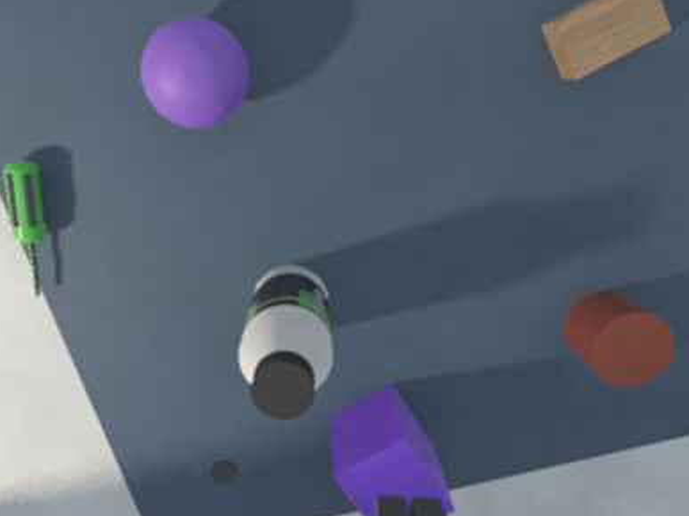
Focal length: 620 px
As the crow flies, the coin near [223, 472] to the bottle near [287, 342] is 183 mm.
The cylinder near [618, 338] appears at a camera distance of 372 mm.
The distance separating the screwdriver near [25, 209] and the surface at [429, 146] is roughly 243 mm.
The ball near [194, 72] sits 304 mm from the camera.
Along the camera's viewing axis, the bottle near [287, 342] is 297 mm out.
